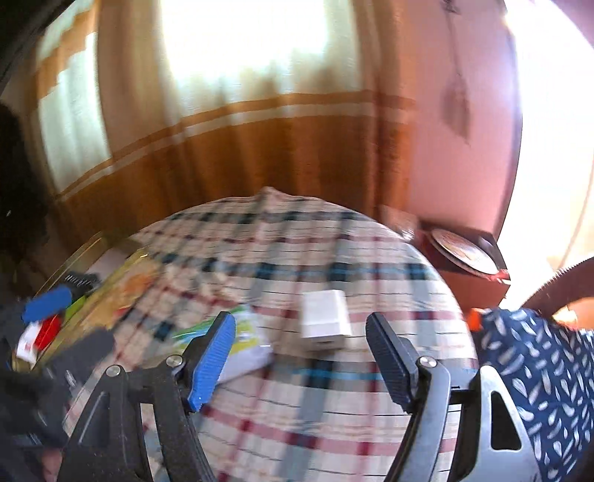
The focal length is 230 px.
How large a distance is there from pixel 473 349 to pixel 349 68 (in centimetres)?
58.0

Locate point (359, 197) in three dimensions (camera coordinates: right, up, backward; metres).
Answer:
(0.163, 0.158, -0.590)

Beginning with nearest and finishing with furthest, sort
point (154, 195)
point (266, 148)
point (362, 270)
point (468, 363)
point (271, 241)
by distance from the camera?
point (468, 363) → point (362, 270) → point (271, 241) → point (266, 148) → point (154, 195)

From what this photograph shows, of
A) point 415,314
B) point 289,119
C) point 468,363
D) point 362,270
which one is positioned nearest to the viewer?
point 468,363

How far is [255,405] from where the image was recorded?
5.48 inches

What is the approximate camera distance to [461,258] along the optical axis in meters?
0.509

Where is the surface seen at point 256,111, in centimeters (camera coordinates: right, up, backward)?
(-11.6, 38.5, -51.3)

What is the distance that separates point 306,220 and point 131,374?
0.282 m

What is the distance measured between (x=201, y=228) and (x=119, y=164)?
545mm

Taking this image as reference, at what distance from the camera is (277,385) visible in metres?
0.152

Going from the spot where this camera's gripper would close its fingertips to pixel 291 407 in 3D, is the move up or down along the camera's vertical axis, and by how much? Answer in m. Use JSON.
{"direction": "down", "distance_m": 0.071}

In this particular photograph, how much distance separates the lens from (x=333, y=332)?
161mm

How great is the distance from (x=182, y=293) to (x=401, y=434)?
0.259 meters

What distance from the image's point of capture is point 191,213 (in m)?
0.394

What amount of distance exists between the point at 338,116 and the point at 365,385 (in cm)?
57.7

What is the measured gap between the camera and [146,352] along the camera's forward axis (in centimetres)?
17.8

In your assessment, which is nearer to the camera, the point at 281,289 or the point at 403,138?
the point at 281,289

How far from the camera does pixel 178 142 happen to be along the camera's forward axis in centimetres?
57.2

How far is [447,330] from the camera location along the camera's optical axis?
0.500 ft

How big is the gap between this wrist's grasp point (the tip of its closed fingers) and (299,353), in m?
0.060

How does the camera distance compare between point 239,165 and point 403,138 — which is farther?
point 239,165

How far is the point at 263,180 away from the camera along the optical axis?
638 millimetres

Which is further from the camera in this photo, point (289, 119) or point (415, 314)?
point (289, 119)

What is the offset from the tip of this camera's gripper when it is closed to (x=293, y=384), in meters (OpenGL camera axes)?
(-0.006, -0.059, -0.021)

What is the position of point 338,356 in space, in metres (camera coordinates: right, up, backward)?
(0.030, -0.078, -0.164)

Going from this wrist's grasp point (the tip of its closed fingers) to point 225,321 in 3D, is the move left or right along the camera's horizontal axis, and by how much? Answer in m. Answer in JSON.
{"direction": "left", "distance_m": 0.038}

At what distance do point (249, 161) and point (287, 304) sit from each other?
50.6cm
